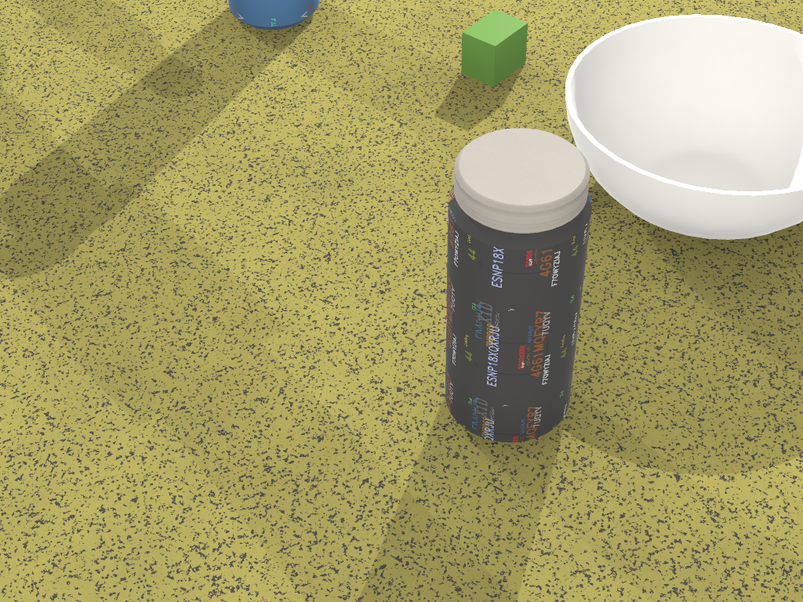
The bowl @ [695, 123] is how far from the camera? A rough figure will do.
The bowl @ [695, 123] sits about 78 centimeters away.
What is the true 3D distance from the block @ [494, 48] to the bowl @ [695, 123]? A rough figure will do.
I'd say 14 centimeters.
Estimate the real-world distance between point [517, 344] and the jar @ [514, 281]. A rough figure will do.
About 4 centimeters, straight-line.
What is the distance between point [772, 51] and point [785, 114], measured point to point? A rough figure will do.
My estimate is 4 centimeters.
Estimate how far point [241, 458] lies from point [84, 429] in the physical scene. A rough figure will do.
About 8 centimeters apart.
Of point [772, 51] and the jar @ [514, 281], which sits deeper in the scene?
The more distant is point [772, 51].
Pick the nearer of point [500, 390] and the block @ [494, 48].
Point [500, 390] sits closer.
